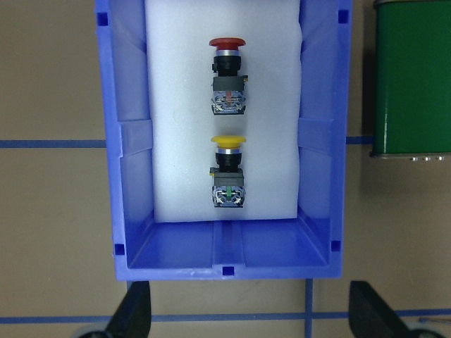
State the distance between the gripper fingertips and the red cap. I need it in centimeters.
25.2 cm
